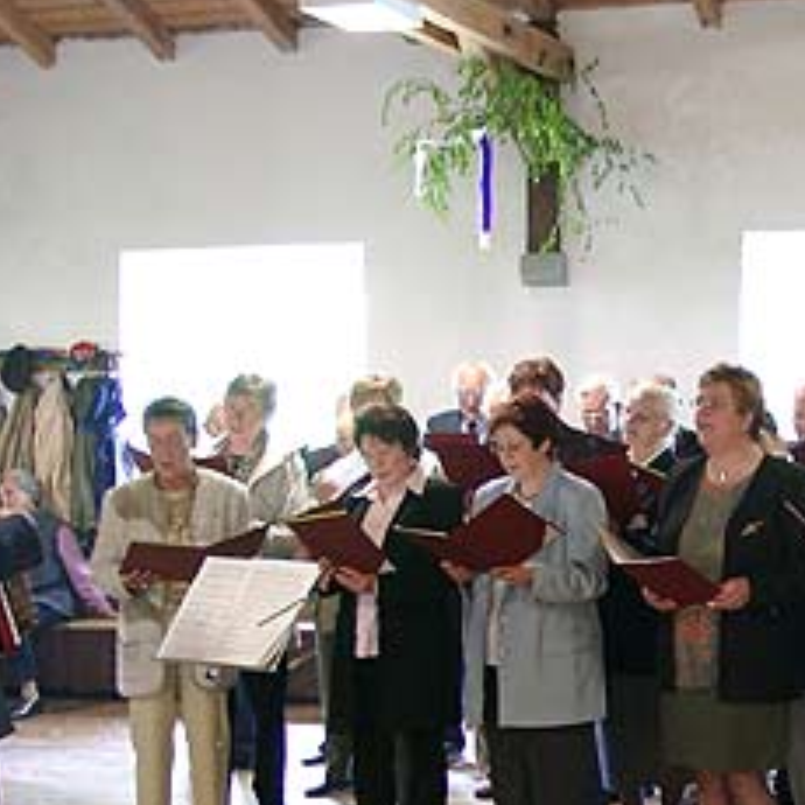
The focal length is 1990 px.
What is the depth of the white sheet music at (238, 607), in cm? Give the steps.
Edges: (156, 655), (317, 565)
True span ≈ 41.9 cm
Span in the image = sqrt((317 - 156)^2 + (655 - 565)^2) = 184 px
Distance from the camera = focal length * true span / span in the image = 1990 * 41.9 / 184 = 453.2 cm
